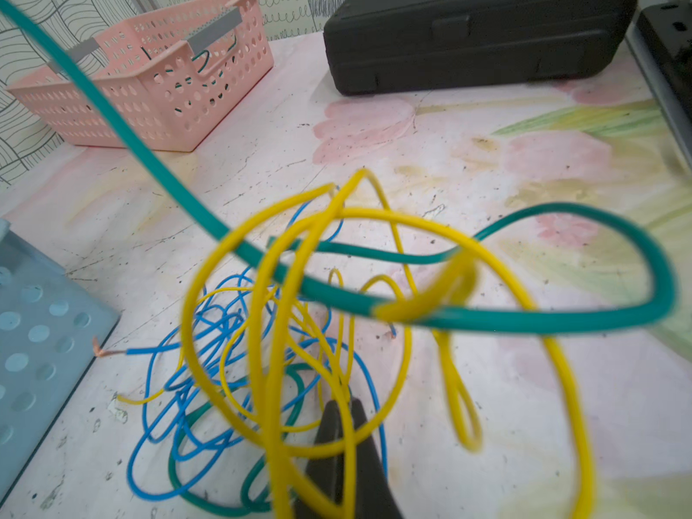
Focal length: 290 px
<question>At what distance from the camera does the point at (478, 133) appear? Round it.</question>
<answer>22 centimeters.</answer>
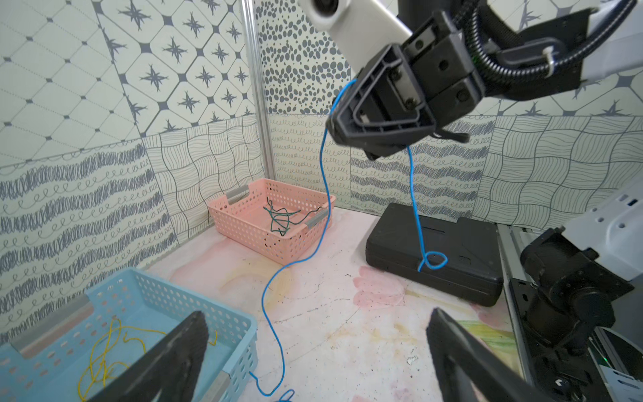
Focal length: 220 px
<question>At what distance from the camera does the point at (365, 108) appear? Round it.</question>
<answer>17 centimeters.</answer>
